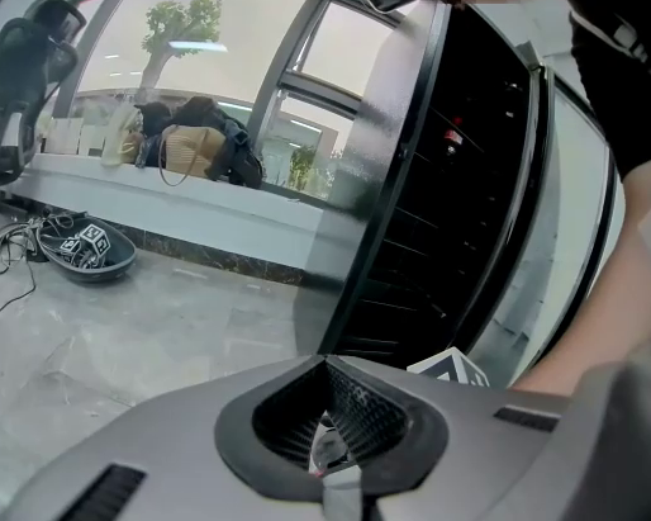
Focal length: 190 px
Prompt: Which is further into the scene, the spot at 167,212 or the spot at 210,107?
Response: the spot at 167,212

Prompt: nearer the camera? the spot at 380,165 or the spot at 435,370
Response: the spot at 435,370

Prompt: I need to know which is nearer the camera, the spot at 470,344 or the spot at 212,247.
Response: the spot at 470,344

Prompt: depth of the spot at 219,317
(Unit: centimeters)
Response: 56.8 centimeters

Prompt: Not the pixel distance, the real one: how far is the spot at 212,247 from the spot at 380,165? (Unit: centimeters)
Response: 80.5 centimeters

